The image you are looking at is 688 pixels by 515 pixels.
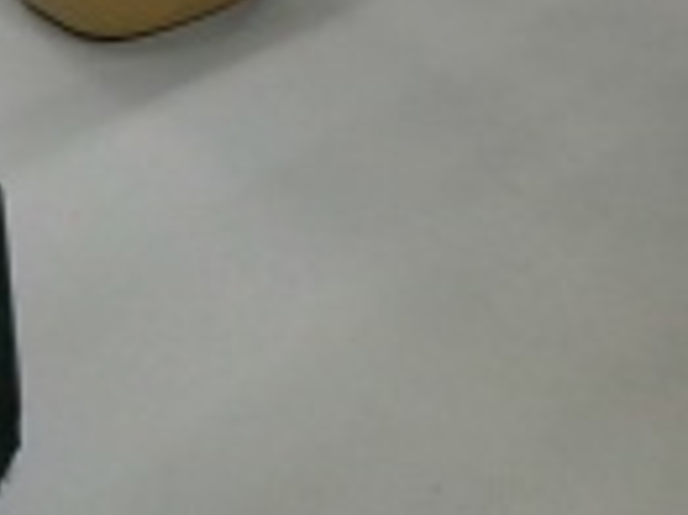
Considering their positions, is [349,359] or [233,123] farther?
[233,123]

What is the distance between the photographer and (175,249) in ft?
0.858

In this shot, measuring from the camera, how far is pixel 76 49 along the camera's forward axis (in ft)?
0.988

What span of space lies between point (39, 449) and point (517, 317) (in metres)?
0.111

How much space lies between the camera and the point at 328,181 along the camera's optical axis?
11.26 inches

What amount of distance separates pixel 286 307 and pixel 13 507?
0.240ft

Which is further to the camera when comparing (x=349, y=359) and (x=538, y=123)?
(x=538, y=123)

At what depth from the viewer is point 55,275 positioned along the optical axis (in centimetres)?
25.0

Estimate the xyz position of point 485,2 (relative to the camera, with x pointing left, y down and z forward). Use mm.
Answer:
(-44, -80, 352)

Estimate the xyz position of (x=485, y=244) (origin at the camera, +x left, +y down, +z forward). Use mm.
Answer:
(-35, -4, 281)

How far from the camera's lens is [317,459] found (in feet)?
0.759

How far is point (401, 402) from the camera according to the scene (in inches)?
9.61

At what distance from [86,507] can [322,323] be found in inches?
2.62

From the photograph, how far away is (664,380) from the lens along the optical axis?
0.860 ft

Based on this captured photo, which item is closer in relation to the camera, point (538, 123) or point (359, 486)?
point (359, 486)

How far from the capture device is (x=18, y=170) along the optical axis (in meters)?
0.268

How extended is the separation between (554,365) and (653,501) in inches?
1.45

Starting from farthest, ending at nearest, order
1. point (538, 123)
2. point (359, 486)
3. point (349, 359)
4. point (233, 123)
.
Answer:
point (538, 123) > point (233, 123) > point (349, 359) > point (359, 486)

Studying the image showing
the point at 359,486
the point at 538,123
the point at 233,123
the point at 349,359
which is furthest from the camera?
the point at 538,123

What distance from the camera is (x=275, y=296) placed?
258 mm

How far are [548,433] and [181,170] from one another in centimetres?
10.7

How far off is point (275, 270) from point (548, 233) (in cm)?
7.2

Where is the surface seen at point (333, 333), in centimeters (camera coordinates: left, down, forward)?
(0.2, 1.6, 25.4)
